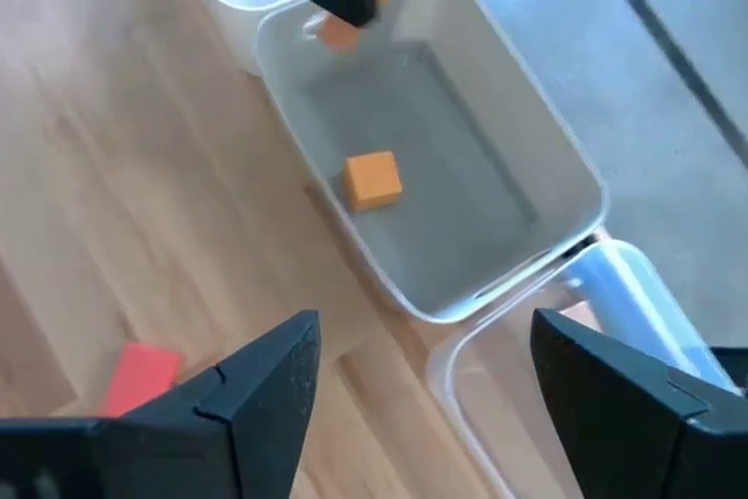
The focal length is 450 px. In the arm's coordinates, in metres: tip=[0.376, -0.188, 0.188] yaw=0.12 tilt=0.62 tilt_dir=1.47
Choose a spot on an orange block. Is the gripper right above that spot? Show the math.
Orange block: at (373, 180)
Where the gripper would land: (357, 351)
Offset right in the image ~ 0.005 m
Offset up in the image ~ 0.106 m
Image right, in the arm's axes = (cos(yaw), sin(yaw)) = (cos(0.12), sin(0.12)) = (0.993, 0.120)
Image up, in the arm's axes = (-sin(yaw), cos(yaw)) = (-0.120, 0.993)
Move = offset right * image right + offset up * image up = 0.005 * (0.993, 0.120) + 0.106 * (-0.120, 0.993) = (-0.008, 0.106) m
New position = tip + move = (0.376, -0.188) + (-0.008, 0.106) = (0.368, -0.082) m
Distance to move = sqrt((-0.008)**2 + 0.106**2) = 0.106 m
Lined up (within 0.02 m)? 0.106 >= 0.02, so no
